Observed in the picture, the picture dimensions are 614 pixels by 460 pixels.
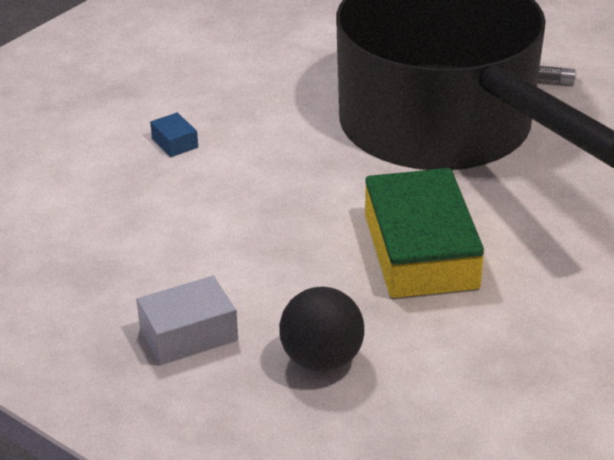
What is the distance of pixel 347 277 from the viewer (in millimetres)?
957

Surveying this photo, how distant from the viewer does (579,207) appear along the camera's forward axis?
1.02 meters

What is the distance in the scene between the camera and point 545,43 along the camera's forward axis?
122.3 cm

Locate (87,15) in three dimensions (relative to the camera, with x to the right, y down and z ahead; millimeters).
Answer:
(-214, -209, 1278)

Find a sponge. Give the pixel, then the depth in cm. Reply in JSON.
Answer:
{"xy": [423, 233], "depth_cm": 93.6}

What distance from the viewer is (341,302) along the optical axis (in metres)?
0.85

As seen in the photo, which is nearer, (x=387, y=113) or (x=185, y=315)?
(x=185, y=315)

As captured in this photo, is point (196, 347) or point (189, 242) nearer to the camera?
point (196, 347)

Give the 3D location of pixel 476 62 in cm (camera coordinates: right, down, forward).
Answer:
(15.1, -15.0, 117.3)

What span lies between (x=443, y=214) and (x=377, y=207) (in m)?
0.05

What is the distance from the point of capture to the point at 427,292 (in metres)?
0.94

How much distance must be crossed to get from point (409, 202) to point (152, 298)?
0.20 m

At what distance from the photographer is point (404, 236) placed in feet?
3.06

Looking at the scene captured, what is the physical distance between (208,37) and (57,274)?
0.36 metres

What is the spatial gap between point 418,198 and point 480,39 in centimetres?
24.8

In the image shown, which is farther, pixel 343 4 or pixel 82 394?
pixel 343 4

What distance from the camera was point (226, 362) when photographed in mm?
887

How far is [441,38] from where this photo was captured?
1172mm
